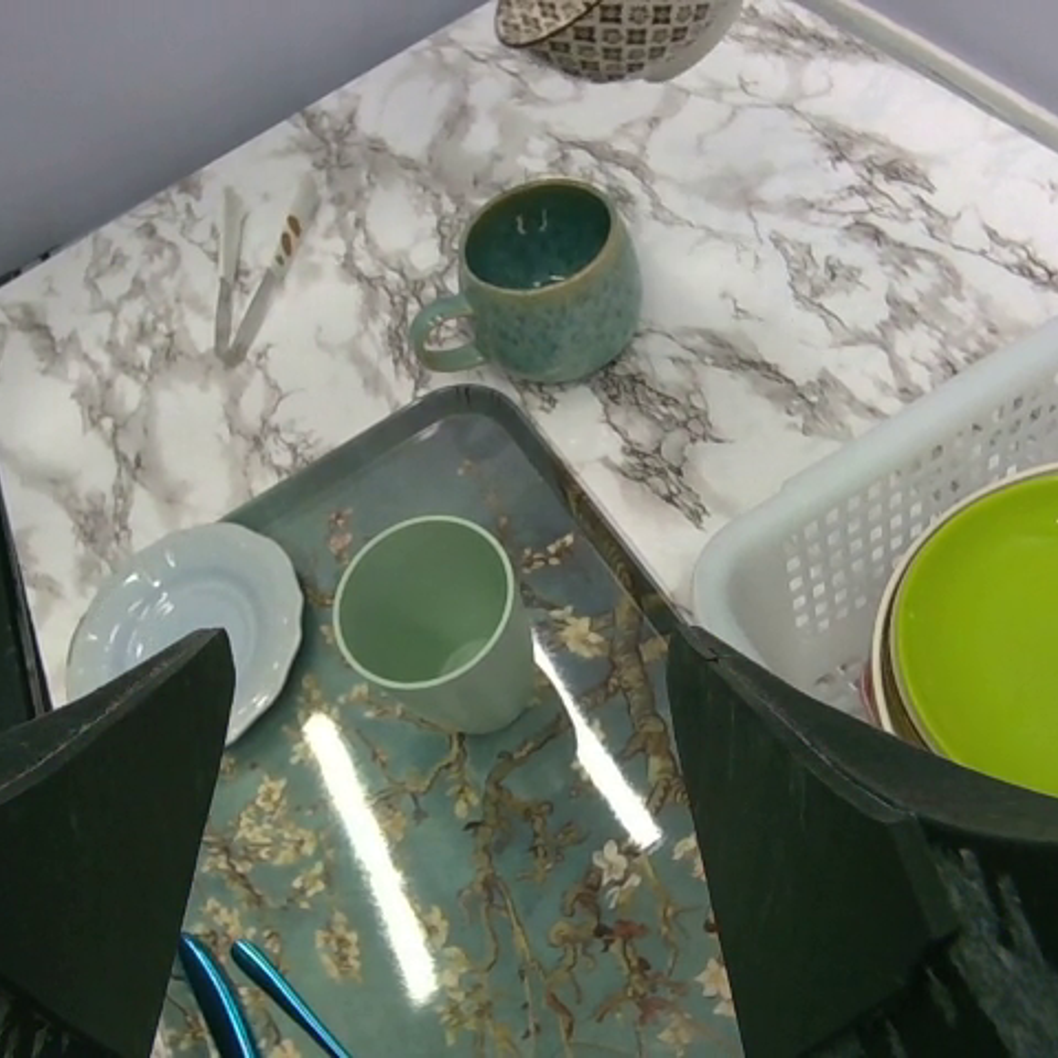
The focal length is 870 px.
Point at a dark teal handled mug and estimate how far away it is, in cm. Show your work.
Pixel: (527, 258)
Opposite edges: (519, 375), (542, 182)
Apparent size = sqrt((542 - 519)**2 + (375 - 182)**2) = 194 px
Real size ~ 11.5 cm
Depth = focal length * real size / apparent size = 870 * 11.5 / 194 = 51.6 cm
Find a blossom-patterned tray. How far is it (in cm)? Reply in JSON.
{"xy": [463, 893], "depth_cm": 39.9}
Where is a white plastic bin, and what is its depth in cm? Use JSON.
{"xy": [792, 578], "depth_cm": 36.8}
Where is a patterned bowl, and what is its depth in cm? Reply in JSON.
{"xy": [587, 38], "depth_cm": 33.2}
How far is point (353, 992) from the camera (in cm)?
39.1
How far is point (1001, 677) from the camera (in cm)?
32.2
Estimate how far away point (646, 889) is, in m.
0.381
